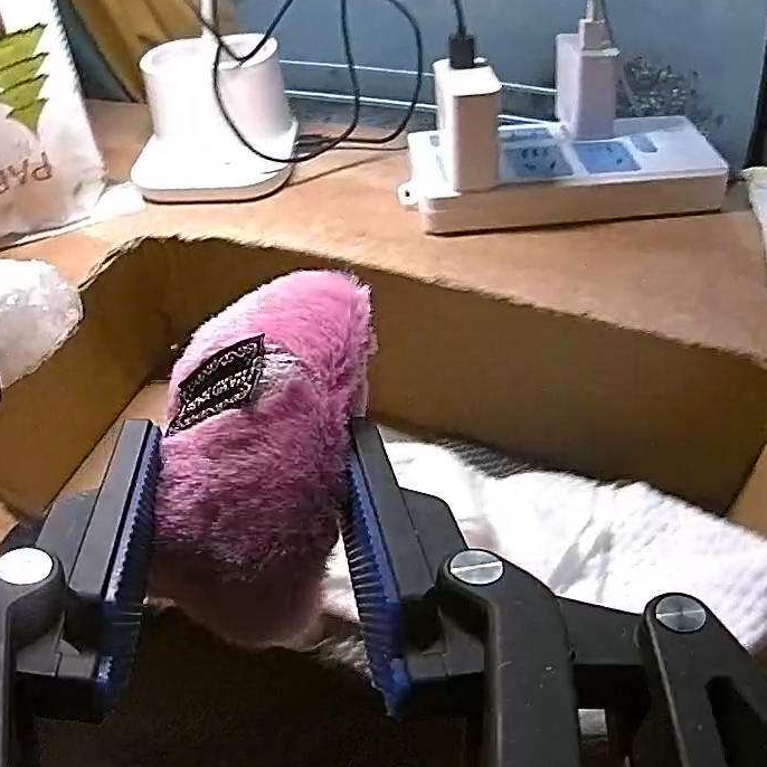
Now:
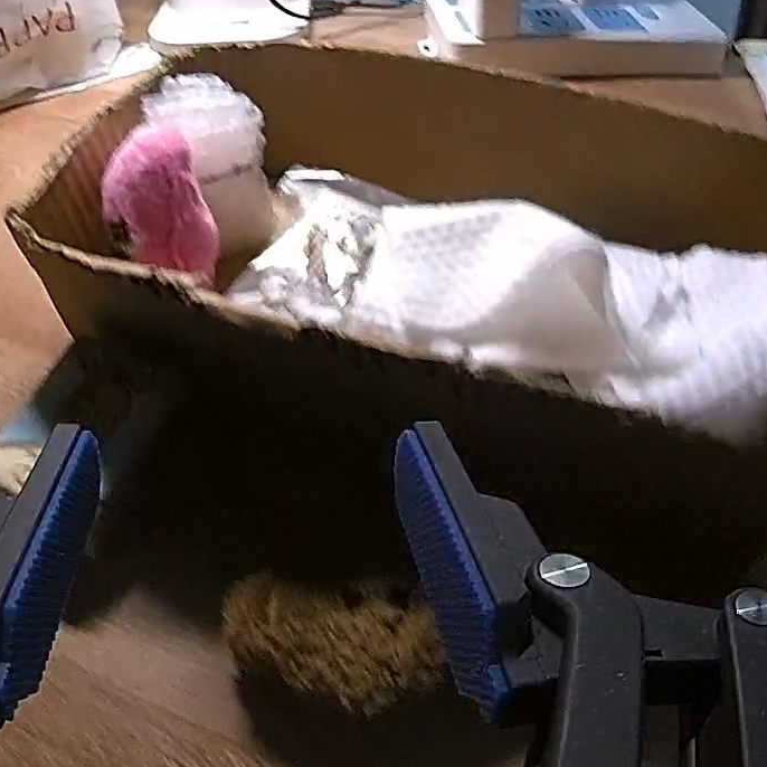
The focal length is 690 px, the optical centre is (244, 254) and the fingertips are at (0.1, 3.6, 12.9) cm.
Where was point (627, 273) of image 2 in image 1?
[542, 522]
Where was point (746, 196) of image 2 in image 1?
[704, 410]
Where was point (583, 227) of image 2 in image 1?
[510, 460]
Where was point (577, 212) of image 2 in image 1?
[515, 432]
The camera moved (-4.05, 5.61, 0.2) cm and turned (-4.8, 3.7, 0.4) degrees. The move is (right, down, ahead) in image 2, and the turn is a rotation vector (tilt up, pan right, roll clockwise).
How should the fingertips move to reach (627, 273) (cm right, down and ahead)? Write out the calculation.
Same point in image 1: (542, 522)
Lens distortion: too large to triangulate
Estimated depth: about 18.1 cm
Right of the camera: about 11.3 cm
Down from the camera: about 0.5 cm
From the fingertips = (right, down, depth) - fingertips = (11.3, 0.5, 18.1) - (0.1, 3.6, 12.9) = (11.2, -3.1, 5.2) cm
Would the fingertips close on that exact spot? no
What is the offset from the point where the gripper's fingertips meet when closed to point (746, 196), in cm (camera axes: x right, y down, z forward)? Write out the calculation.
Same point in image 1: (704, 410)
Lens distortion: too large to triangulate
Estimated depth: about 20.2 cm
Right of the camera: about 18.3 cm
Down from the camera: about -2.1 cm
From the fingertips = (right, down, depth) - fingertips = (18.3, -2.1, 20.2) - (0.1, 3.6, 12.9) = (18.2, -5.7, 7.3) cm
Would the fingertips close on that exact spot? no
